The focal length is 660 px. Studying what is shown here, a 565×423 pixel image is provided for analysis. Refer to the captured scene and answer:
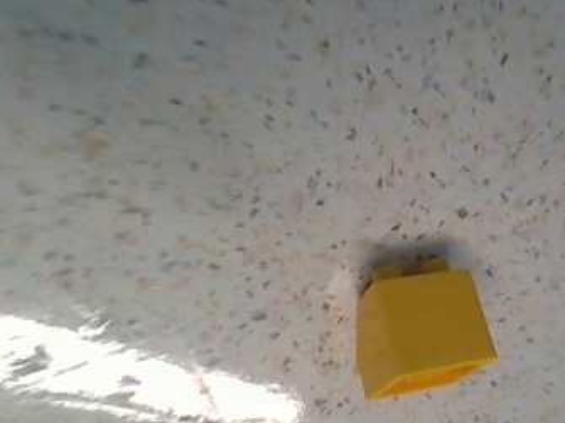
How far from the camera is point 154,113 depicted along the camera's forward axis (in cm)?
17.0

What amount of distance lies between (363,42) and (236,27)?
35 millimetres

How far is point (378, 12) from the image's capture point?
0.586 ft

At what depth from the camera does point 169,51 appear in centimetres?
16.8

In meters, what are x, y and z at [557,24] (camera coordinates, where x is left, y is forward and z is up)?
(-0.084, 0.194, 0.057)

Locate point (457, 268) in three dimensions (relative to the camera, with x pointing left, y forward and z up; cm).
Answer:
(-5.7, 20.7, -1.9)

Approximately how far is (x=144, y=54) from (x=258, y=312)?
0.253 feet

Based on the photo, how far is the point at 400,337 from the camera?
17.8cm

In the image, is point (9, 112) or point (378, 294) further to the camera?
point (378, 294)

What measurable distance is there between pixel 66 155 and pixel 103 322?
45 millimetres

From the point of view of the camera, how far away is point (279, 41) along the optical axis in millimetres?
174

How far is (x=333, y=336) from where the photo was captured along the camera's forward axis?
20.1 cm

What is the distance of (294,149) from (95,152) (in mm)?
51

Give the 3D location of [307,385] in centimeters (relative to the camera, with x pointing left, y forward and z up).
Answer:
(-0.8, 20.3, -5.4)

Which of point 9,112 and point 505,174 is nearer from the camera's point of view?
point 9,112

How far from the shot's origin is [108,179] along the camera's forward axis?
6.77 inches

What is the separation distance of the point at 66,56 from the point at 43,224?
0.137 ft

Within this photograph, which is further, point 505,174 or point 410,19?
point 505,174

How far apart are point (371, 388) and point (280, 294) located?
4.0cm

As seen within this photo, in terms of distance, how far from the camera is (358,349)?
201mm

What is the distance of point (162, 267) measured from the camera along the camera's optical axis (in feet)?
0.59
